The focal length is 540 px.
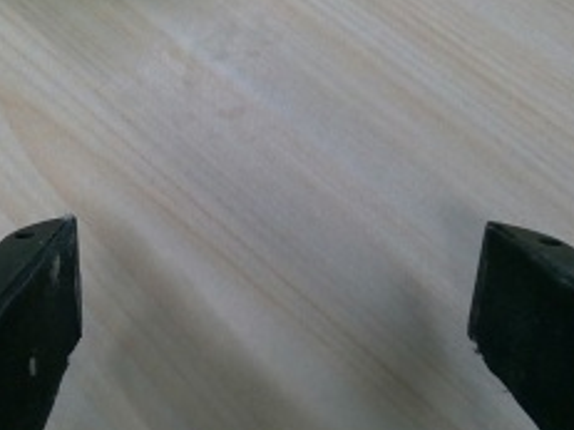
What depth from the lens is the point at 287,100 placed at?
0.426 feet

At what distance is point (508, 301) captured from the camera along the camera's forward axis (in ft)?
0.292

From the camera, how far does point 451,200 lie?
128 millimetres

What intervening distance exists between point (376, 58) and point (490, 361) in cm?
7.5

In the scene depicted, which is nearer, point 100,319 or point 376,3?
point 100,319

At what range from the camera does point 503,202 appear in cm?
12.9

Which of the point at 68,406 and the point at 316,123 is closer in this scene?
the point at 68,406

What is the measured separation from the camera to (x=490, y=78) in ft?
0.450

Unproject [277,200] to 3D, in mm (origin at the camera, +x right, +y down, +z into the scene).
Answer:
(-3, -3, 123)

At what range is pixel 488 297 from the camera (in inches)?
3.69

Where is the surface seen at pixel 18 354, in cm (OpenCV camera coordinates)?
(-3.4, 1.8, 6.6)

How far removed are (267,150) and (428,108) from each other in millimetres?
40

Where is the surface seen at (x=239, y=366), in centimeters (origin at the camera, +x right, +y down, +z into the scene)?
(-1.0, 3.2, 11.3)

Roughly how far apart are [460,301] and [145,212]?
0.072 m

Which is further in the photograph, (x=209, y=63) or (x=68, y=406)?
(x=209, y=63)

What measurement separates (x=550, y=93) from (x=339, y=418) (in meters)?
0.092

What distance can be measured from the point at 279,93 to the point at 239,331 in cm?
5.7

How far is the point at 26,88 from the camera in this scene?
0.124m

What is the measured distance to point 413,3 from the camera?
0.461 ft

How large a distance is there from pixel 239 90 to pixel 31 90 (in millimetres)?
51

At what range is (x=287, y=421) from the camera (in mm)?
111
